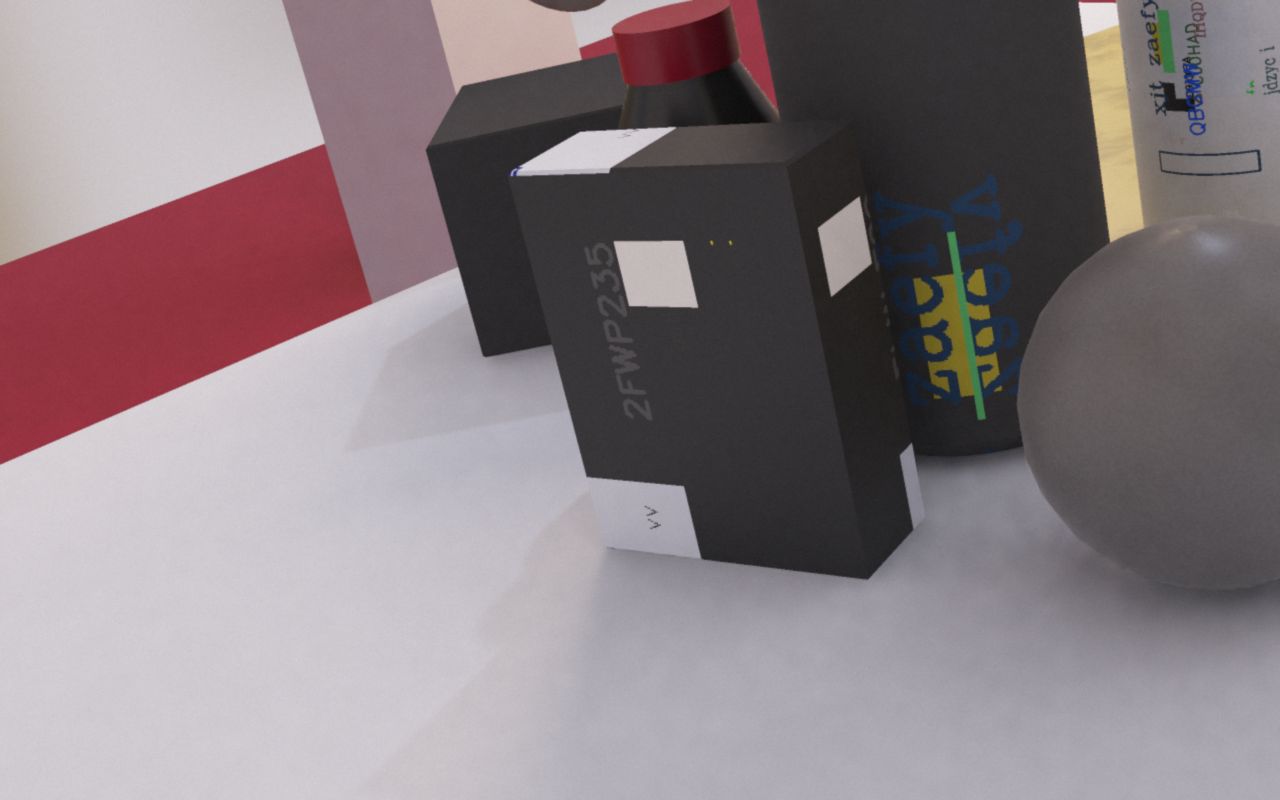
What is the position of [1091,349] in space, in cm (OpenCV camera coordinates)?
(8.2, -0.9, 32.6)

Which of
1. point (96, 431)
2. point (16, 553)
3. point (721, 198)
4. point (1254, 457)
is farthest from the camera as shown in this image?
point (96, 431)

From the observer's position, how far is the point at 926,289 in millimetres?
406

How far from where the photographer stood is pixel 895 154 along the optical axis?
39.5 centimetres

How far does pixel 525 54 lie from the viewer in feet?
5.574

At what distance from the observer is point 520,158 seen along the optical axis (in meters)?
0.538

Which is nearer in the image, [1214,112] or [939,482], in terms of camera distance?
[939,482]

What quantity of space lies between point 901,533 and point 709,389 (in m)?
0.054

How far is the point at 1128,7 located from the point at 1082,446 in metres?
0.178

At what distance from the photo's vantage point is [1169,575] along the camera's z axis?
33.5 centimetres

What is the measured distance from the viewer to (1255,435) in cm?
31.1

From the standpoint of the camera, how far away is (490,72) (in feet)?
5.513

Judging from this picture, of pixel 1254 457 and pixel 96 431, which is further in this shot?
pixel 96 431

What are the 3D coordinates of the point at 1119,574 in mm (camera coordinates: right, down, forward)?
(97, 35, 365)

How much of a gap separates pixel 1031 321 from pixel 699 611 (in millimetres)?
101

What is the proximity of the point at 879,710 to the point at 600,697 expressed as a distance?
0.195ft

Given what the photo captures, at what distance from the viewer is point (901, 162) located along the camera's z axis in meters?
0.395

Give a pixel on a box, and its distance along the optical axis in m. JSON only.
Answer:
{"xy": [725, 342], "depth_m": 0.378}
